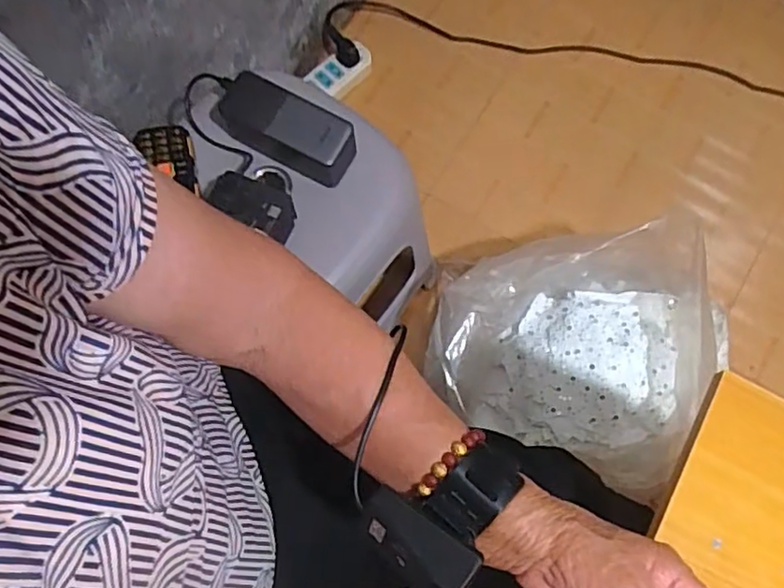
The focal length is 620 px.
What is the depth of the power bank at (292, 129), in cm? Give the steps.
Edges: (221, 95), (351, 163)
Actual size: about 15.2 cm
Size in pixels = sqrt((351 - 221)^2 + (163 - 95)^2) = 147 px
Depth = focal length * actual size / size in pixels = 620 * 15.2 / 147 = 64.1 cm
